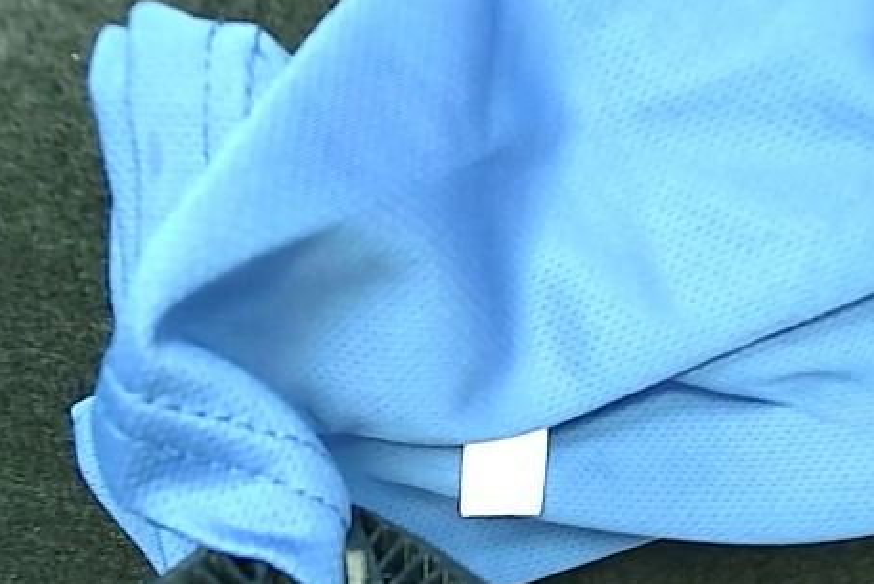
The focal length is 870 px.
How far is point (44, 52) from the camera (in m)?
0.157
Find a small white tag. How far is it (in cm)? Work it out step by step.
Location: (500, 481)
Edge pixels: (459, 472), (546, 472)
Apparent span = 546 - 459 = 87 px
Real span ≈ 1.5 cm
Depth = focal length · real span / apparent span = 870 · 1.5 / 87 = 15.0 cm
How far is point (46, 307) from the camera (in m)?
0.171
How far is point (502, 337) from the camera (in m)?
0.144
